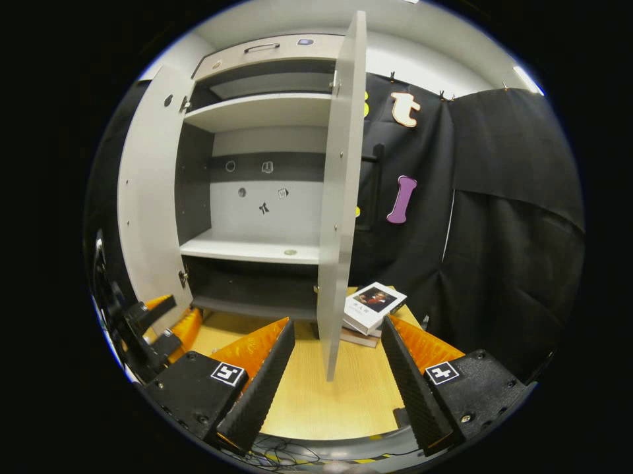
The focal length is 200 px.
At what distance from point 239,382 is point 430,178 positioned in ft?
3.980

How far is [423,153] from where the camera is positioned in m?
0.908

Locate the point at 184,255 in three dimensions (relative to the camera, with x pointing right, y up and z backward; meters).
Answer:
(-0.398, -0.052, -0.492)

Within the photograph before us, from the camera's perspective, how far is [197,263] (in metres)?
0.562

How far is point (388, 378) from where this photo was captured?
376mm

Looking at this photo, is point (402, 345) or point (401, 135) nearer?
point (402, 345)

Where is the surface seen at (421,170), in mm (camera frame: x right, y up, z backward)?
(579, 447, -950)

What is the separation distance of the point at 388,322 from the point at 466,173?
115.2 cm

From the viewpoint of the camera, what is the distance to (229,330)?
1.831 feet

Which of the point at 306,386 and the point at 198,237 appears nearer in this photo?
the point at 306,386

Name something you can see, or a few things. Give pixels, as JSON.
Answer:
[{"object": "table", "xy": [339, 401]}]

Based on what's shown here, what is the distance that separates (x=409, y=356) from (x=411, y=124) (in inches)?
49.37

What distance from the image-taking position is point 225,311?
1.577ft

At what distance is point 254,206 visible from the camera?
640 mm

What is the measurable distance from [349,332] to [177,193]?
722mm

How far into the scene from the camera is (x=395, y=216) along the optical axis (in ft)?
3.320

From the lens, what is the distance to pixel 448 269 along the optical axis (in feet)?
3.219

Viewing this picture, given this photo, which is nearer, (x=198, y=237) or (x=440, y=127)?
(x=198, y=237)
